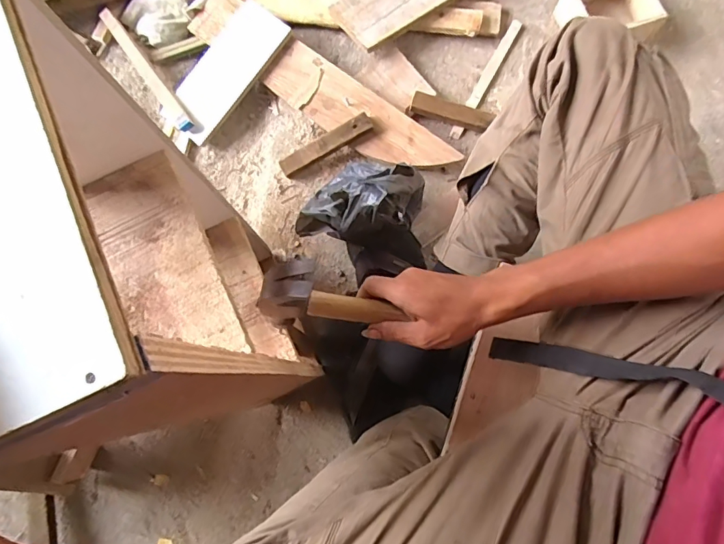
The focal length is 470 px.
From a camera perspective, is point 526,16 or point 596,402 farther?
point 526,16

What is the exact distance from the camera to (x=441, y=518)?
0.401 m

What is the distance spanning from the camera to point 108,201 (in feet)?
1.318

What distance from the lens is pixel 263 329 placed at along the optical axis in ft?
1.826

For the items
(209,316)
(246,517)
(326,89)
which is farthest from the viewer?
(326,89)

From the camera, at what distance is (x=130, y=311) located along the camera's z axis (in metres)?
0.378

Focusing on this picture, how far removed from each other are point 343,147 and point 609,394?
58.7cm

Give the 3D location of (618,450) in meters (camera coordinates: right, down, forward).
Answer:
(0.202, 0.140, 0.367)

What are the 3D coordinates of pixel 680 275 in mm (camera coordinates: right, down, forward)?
(257, 2, 375)

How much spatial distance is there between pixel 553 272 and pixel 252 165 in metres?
0.605

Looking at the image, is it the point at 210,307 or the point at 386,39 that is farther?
the point at 386,39

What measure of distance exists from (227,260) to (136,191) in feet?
0.602

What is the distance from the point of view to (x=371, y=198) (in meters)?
0.581

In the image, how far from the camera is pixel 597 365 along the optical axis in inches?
16.32

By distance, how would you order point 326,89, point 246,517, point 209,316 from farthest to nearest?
1. point 326,89
2. point 246,517
3. point 209,316

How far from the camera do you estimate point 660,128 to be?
18.73 inches

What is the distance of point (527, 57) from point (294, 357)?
69.8 cm

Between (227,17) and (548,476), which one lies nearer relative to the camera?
(548,476)

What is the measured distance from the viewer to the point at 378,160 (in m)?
0.803

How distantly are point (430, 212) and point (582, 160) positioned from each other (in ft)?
1.014

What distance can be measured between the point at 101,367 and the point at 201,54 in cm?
85.1

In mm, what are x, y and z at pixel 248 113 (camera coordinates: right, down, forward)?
(-208, -291, 858)

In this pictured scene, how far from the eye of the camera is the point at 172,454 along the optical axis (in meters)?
0.725
